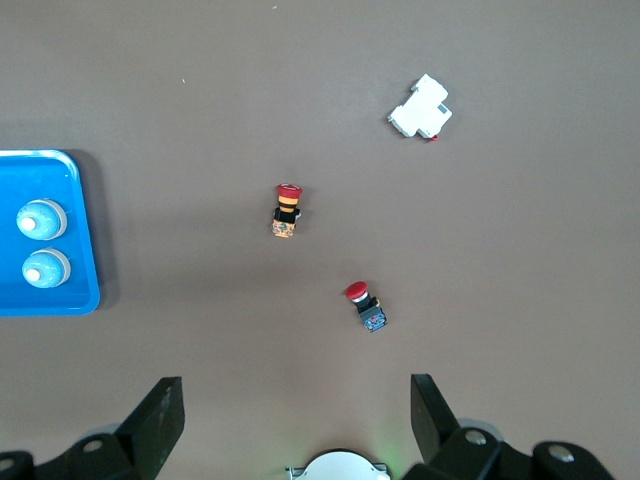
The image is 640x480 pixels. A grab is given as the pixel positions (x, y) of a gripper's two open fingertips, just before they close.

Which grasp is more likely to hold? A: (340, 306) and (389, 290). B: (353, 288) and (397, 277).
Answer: A

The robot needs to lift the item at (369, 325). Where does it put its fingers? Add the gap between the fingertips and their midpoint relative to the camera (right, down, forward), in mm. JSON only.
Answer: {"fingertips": [[352, 312], [382, 294]], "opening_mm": 58, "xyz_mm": [74, 102, 639]}

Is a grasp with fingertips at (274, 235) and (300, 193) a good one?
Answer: No

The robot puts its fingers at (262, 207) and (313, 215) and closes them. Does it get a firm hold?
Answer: Yes

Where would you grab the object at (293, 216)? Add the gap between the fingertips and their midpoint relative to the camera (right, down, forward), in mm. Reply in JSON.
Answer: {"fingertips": [[270, 206], [306, 213]], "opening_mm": 57, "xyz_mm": [-53, -49, 602]}

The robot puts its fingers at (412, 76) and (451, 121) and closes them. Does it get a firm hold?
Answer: Yes

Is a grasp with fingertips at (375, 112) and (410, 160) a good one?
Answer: No

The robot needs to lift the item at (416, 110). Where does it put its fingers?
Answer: [[400, 94], [442, 134]]

